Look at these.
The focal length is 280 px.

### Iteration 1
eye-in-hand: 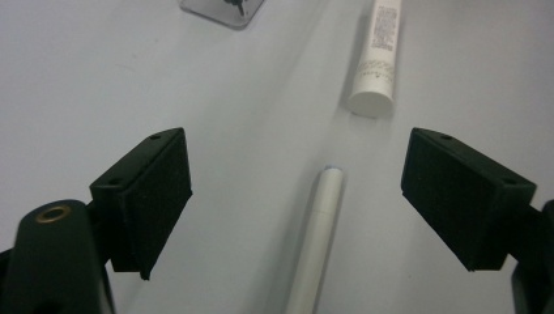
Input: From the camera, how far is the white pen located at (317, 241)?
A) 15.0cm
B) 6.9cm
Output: A
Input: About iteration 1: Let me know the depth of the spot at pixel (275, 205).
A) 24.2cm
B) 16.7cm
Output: B
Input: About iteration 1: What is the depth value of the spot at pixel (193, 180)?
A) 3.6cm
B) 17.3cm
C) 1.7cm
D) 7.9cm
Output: B

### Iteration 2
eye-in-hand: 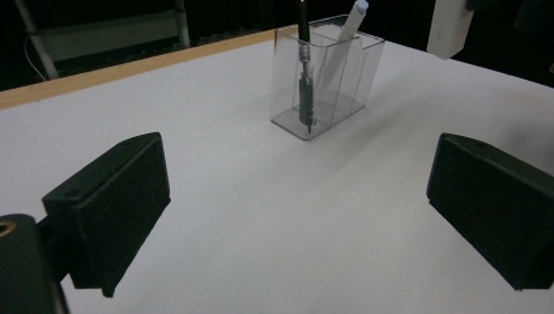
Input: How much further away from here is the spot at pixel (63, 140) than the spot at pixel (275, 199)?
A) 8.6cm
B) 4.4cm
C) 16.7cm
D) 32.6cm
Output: B
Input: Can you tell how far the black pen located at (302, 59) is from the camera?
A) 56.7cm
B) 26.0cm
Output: B
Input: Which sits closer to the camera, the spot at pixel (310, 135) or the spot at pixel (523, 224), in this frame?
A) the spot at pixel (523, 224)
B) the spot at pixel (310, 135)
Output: A
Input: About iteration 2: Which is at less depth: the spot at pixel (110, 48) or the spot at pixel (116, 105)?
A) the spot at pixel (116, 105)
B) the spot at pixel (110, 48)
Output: A
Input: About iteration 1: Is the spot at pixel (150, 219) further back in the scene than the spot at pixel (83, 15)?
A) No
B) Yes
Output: A
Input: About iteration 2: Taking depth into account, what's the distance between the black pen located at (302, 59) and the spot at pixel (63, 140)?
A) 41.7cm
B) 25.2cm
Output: B
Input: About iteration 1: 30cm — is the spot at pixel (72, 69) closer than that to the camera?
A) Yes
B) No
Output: A
